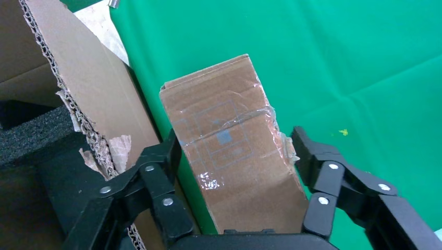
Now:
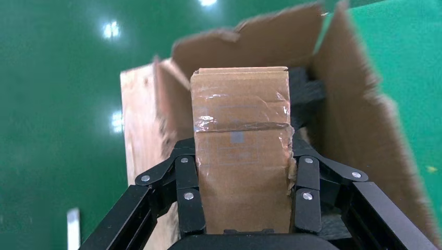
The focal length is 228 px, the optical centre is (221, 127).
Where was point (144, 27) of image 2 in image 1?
out of view
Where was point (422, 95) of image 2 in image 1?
[266, 65]
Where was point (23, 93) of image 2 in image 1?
out of view
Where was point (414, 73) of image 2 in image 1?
[255, 36]
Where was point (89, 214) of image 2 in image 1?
out of view
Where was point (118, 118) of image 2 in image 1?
out of view
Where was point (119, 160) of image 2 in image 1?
out of view
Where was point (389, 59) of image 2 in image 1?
[224, 19]
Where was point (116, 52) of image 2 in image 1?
out of view
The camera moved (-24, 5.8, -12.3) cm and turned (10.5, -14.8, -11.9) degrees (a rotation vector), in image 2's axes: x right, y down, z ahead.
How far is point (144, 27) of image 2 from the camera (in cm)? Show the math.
Match in image 1: out of view, so can't triangulate
Estimated depth ≈ 61.3 cm
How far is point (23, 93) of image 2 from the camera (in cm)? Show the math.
Match in image 1: out of view, so can't triangulate
Estimated depth ≈ 64.0 cm
